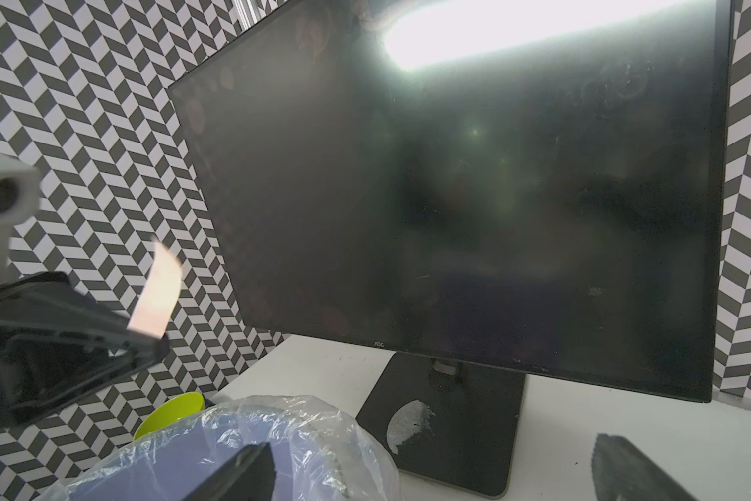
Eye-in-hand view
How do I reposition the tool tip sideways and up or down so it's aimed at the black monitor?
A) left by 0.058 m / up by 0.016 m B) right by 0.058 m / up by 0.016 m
B
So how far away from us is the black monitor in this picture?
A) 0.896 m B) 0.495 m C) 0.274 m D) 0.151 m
C
